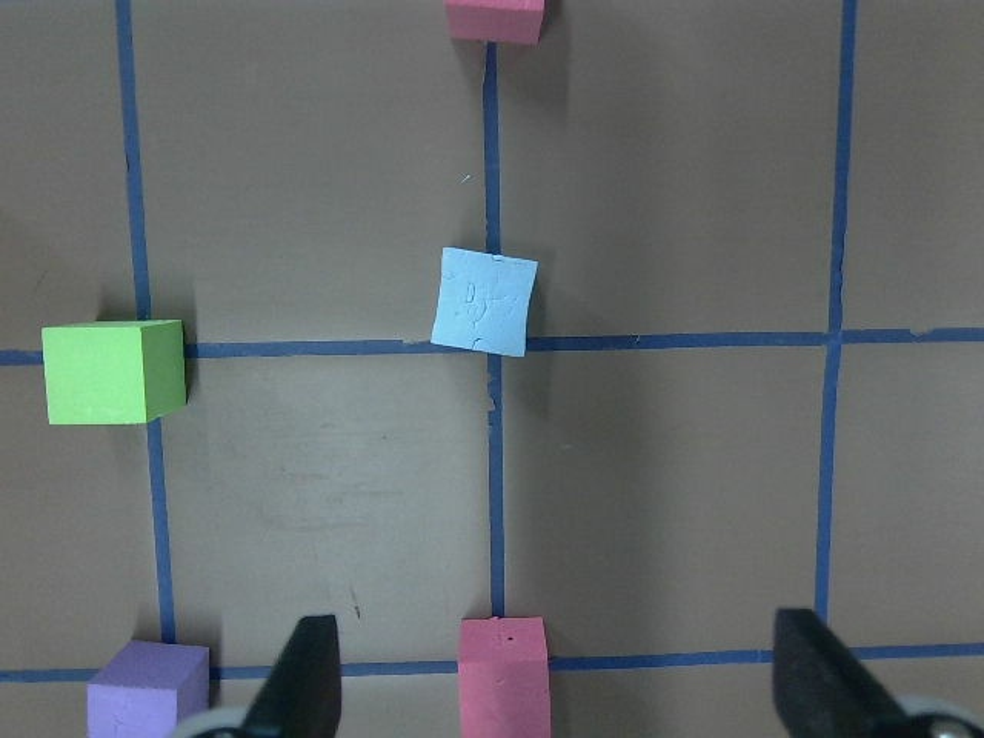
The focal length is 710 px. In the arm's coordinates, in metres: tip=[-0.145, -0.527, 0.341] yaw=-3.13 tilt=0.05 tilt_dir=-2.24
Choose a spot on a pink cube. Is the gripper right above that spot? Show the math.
Pink cube: at (486, 26)
Going straight down, the gripper lands at: (503, 415)
Gap right in the picture ~ -0.007 m
Gap up in the picture ~ 0.252 m
Picture right, in the arm's axes = (cos(yaw), sin(yaw)) = (cos(-3.13), sin(-3.13)) = (-1.000, -0.012)
Picture up, in the arm's axes = (-sin(yaw), cos(yaw)) = (0.012, -1.000)
Move = gap right * picture right + gap up * picture up = -0.007 * (-1.000, -0.012) + 0.252 * (0.012, -1.000) = (0.010, -0.252) m
New position = tip + move = (-0.145, -0.527) + (0.010, -0.252) = (-0.135, -0.779) m
Length of the move = sqrt(0.010**2 + (-0.252)**2) = 0.252 m
Lined up (within 0.02 m)? 0.252 >= 0.02, so no
